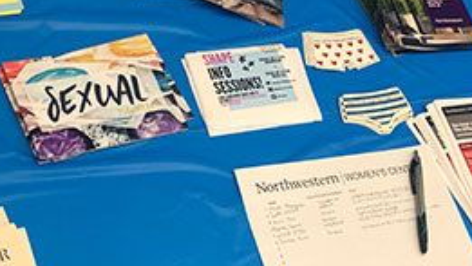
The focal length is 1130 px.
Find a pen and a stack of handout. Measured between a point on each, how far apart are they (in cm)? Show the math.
Pen: pixel (418, 201), depth ≈ 128.5 cm
Stack of handout: pixel (94, 98), depth ≈ 125.4 cm
Offset in the image plane ≈ 38.4 cm
Depth offset = 128.5 - 125.4 = 3.1 cm
Distance = √(offset in the image plane² + depth offset²) = √(38.4² + 3.1²) = 38.5 cm
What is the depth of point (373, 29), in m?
1.443
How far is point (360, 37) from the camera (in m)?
1.422
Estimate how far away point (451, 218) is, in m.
1.289
